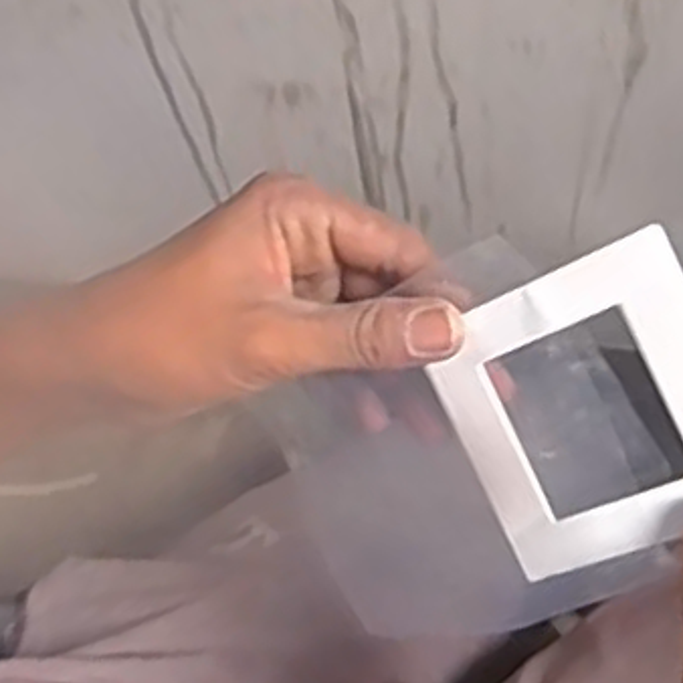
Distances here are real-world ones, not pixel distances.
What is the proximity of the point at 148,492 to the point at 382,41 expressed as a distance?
0.51 m

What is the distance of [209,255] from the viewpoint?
0.36 meters

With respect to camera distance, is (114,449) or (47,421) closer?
(47,421)

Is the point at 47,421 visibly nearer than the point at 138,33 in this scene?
Yes

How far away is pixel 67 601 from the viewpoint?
0.66m

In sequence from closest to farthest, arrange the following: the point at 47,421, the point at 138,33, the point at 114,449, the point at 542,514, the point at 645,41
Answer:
the point at 542,514 → the point at 47,421 → the point at 645,41 → the point at 138,33 → the point at 114,449

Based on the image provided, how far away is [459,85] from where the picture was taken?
1.794 ft

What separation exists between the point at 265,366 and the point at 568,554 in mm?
109

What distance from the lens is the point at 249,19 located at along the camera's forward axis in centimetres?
52.8

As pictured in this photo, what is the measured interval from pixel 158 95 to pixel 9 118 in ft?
0.27

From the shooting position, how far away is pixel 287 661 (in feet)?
1.96

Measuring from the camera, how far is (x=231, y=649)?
0.60 metres

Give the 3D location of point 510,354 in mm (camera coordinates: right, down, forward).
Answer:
(51, 4, 346)

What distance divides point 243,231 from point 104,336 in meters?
0.05

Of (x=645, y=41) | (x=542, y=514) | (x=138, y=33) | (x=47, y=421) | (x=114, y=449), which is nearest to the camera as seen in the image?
(x=542, y=514)

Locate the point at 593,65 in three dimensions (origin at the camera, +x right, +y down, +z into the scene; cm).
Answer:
(11.1, -12.2, 50.5)

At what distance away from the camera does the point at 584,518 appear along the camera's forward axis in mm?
344

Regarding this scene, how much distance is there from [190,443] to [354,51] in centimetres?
46.1

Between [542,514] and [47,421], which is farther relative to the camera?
[47,421]

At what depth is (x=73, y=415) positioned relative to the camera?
1.252 feet

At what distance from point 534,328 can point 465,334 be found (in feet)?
0.07

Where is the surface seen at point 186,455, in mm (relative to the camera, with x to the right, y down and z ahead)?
(-122, 91, 928)

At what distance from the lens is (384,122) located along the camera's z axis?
23.17 inches
